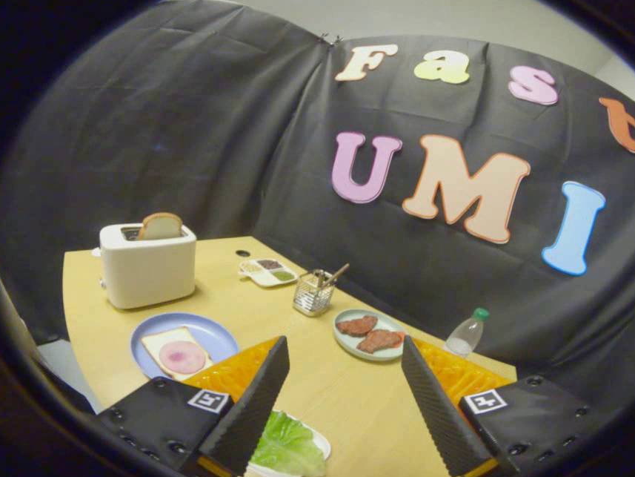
Input: Distance between the spot at pixel <542, 188> and the spot at pixel <436, 110> please
[m] Digits only.
Output: 0.447
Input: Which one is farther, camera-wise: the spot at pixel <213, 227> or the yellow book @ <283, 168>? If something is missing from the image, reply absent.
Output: absent
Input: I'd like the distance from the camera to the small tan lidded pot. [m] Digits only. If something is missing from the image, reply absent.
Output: absent
Input: Can the camera see the wooden table right now? (yes/no)
Output: yes
Input: depth from camera for the spot at pixel <280, 199>
[m] Digits only.
Output: 1.105
